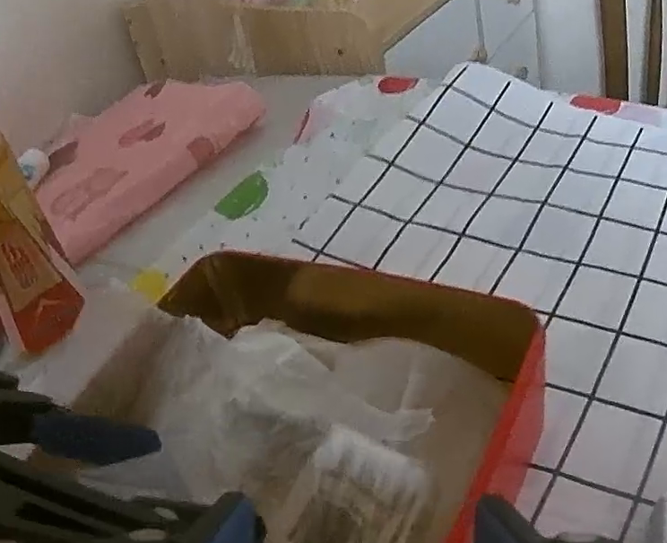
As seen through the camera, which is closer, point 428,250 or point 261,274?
point 261,274

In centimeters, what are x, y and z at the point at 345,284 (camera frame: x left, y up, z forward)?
(-0.6, -0.6, 31.6)

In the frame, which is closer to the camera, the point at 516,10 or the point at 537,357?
the point at 537,357

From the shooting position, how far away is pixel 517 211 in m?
0.419

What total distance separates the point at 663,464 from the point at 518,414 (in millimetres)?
87

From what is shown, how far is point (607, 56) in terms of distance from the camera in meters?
1.038

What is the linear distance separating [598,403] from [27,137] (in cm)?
66.9

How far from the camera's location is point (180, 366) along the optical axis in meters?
0.294

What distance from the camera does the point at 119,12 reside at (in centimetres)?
77.9

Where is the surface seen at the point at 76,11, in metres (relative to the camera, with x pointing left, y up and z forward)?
(0.310, 0.321, 0.726)

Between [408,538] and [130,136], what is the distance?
523mm

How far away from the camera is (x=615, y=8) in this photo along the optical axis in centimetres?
97.5

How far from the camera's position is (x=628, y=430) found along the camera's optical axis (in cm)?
27.9

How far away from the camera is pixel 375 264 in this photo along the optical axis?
0.412 meters

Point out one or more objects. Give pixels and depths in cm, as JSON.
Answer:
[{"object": "red carton", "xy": [513, 436], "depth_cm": 23.4}, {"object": "red tin box", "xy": [472, 388], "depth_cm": 27.7}]

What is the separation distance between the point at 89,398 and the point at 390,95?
0.418 meters

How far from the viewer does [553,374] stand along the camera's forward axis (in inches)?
12.42

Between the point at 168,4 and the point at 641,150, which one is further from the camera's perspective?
the point at 168,4
